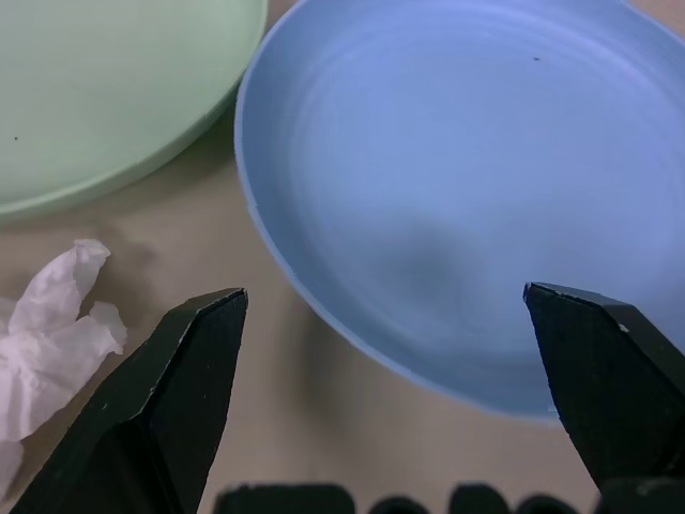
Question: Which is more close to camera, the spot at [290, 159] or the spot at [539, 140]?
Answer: the spot at [290, 159]

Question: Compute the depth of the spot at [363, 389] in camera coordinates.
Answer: roughly 4.9 inches

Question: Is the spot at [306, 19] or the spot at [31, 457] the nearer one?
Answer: the spot at [31, 457]

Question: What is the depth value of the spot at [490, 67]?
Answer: roughly 7.4 inches

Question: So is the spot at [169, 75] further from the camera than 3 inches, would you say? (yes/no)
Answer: yes

